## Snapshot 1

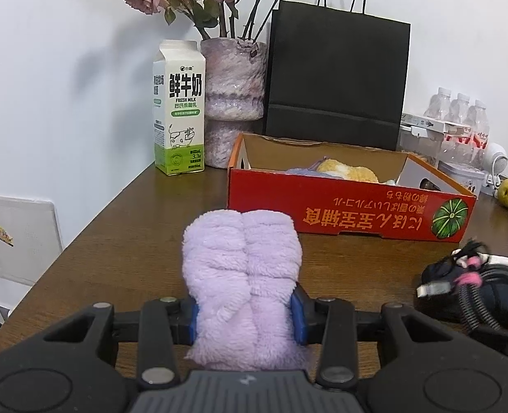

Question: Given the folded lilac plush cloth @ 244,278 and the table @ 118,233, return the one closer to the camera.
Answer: When the folded lilac plush cloth @ 244,278 and the table @ 118,233 are compared by distance to the camera, the closer is the folded lilac plush cloth.

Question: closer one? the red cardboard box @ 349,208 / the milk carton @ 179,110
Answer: Between the milk carton @ 179,110 and the red cardboard box @ 349,208, the nearer to the camera turns out to be the red cardboard box.

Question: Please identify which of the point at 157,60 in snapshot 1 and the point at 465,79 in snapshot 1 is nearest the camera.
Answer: Measured from the camera, the closer of the point at 157,60 in snapshot 1 and the point at 465,79 in snapshot 1 is the point at 157,60 in snapshot 1.

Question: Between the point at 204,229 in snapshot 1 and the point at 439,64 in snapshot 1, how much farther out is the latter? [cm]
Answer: With the point at 204,229 in snapshot 1 set to zero depth, the point at 439,64 in snapshot 1 sits at 43.0 cm.

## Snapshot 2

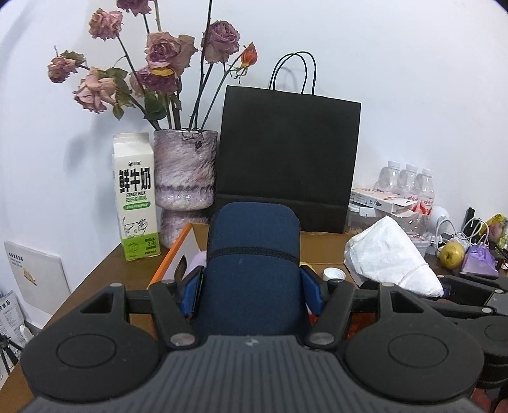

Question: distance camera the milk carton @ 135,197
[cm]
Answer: Measured from the camera, the milk carton @ 135,197 is 38.1 cm away.

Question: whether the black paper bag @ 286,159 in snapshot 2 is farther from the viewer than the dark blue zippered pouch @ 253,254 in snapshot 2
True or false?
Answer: True

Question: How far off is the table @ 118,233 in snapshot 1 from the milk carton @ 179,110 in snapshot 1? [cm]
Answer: distance from the milk carton @ 179,110 in snapshot 1 to the table @ 118,233 in snapshot 1 is roughly 24.6 cm

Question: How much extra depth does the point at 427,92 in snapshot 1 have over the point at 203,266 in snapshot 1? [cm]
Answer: The point at 427,92 in snapshot 1 is farther from the camera than the point at 203,266 in snapshot 1 by 47.7 cm.

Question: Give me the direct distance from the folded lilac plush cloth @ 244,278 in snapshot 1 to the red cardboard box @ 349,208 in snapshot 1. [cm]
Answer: Between the folded lilac plush cloth @ 244,278 in snapshot 1 and the red cardboard box @ 349,208 in snapshot 1, the distance is 24.1 cm.

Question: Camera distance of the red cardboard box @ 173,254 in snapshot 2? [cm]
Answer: The z-distance from the camera to the red cardboard box @ 173,254 in snapshot 2 is 32.0 cm.

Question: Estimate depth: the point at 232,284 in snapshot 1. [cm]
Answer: The estimated depth of the point at 232,284 in snapshot 1 from the camera is 12.1 cm.

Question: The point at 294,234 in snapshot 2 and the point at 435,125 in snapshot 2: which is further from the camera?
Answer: Of the pair the point at 294,234 in snapshot 2 and the point at 435,125 in snapshot 2, the one farther out is the point at 435,125 in snapshot 2.

